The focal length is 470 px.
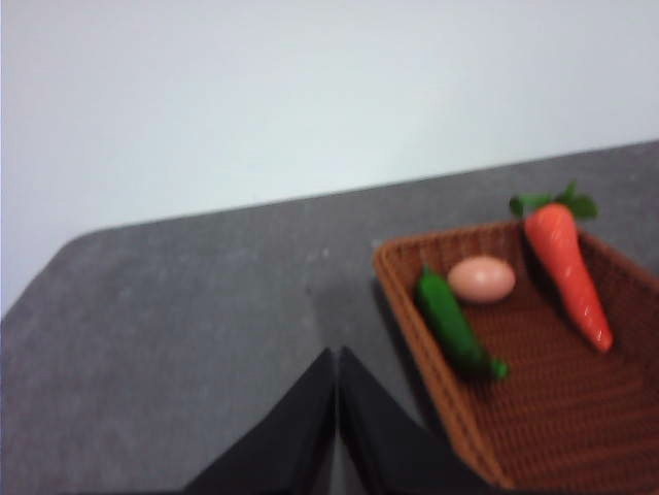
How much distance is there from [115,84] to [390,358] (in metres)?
0.543

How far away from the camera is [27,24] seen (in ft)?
2.002

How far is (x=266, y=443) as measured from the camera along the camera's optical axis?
7.8cm

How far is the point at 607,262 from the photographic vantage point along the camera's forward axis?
39.3 centimetres

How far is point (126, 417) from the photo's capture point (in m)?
0.383

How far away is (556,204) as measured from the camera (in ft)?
1.464

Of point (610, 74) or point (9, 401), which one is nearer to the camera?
point (9, 401)

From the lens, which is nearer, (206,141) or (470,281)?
(470,281)

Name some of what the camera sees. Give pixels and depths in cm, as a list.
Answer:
- green vegetable (454, 323): 37.1 cm
- basket (578, 413): 31.8 cm

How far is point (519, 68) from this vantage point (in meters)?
0.739

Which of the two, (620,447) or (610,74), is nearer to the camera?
(620,447)

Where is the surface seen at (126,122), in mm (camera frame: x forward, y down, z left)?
(681, -182, 306)

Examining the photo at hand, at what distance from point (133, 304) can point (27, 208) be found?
319 millimetres

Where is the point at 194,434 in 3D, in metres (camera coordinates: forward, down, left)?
(0.359, 0.142, 0.109)

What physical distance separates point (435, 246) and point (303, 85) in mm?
369

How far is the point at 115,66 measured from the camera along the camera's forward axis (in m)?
0.648

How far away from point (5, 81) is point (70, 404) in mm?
482

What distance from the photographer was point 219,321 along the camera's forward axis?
488 millimetres
